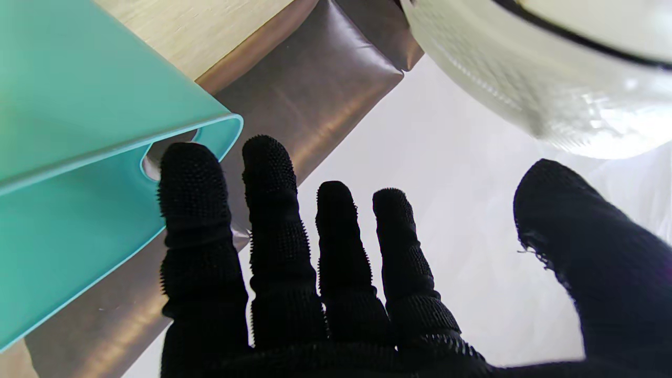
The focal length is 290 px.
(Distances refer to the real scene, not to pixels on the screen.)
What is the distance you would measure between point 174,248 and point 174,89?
0.11 m

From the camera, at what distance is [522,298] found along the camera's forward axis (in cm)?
55.7

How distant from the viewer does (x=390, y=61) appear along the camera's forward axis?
52.5 cm

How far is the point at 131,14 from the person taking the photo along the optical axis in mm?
257

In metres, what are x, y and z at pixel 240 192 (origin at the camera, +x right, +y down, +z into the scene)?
(-0.170, 0.011, 0.476)

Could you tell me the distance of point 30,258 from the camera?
19.1 cm

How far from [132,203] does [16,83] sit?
17.8cm

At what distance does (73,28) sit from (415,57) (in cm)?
49.8

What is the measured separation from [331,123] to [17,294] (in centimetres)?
42.6

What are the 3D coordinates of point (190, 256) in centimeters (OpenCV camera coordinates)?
(-4.5, 2.0, 8.4)

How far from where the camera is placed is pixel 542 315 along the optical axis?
1.851 feet

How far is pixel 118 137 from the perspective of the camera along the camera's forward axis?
10.8 centimetres

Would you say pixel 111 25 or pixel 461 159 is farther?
pixel 461 159

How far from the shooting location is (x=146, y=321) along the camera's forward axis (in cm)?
41.8

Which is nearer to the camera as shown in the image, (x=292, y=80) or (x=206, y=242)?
(x=206, y=242)

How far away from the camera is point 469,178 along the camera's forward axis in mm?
519

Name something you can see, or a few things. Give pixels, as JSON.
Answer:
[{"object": "toe cap", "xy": [552, 79]}]

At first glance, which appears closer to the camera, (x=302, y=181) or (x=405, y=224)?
(x=405, y=224)
